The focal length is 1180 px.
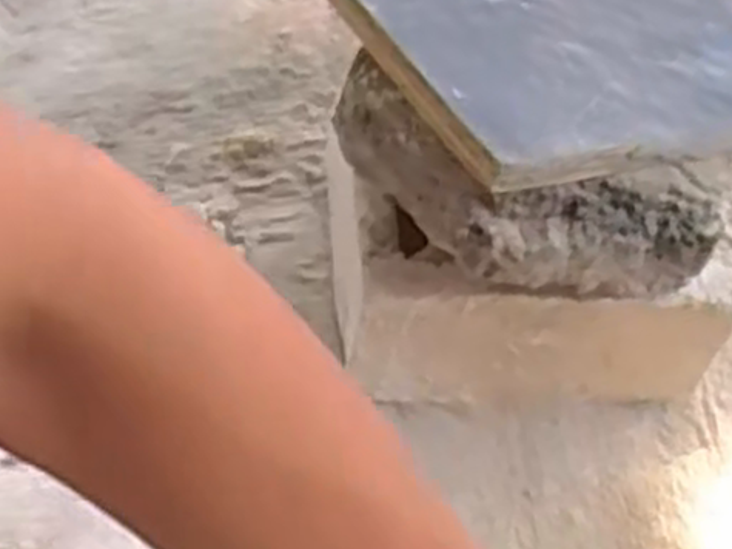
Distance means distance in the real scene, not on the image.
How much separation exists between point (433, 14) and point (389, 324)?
156 millimetres

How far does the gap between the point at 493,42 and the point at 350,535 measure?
1.130 ft

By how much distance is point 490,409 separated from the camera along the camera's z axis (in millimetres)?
658

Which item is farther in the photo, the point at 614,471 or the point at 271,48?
the point at 271,48

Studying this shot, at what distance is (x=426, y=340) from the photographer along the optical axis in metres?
0.610

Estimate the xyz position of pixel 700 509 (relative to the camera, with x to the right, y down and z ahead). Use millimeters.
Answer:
(178, 125, 653)

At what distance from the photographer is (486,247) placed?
55.8 centimetres

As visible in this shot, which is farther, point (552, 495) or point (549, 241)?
point (552, 495)

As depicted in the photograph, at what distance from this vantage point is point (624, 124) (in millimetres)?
558

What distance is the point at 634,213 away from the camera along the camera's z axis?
561mm

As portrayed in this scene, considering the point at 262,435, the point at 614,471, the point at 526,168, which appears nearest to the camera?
the point at 262,435

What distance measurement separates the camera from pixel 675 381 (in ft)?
2.185

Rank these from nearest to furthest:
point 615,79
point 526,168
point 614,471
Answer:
point 526,168 → point 615,79 → point 614,471

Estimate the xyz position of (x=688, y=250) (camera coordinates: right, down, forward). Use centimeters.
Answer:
(15.2, -1.2, 57.2)

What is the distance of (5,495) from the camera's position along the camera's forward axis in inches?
23.31

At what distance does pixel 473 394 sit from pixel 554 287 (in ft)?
0.319

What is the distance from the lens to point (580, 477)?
2.127 ft

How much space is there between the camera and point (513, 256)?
56.2 cm

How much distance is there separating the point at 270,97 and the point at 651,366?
0.306 meters

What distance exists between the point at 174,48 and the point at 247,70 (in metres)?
0.052

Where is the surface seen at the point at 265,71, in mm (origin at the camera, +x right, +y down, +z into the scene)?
(-68, -138, 796)

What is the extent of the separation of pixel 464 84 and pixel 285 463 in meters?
0.309

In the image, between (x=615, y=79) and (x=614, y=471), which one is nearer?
(x=615, y=79)
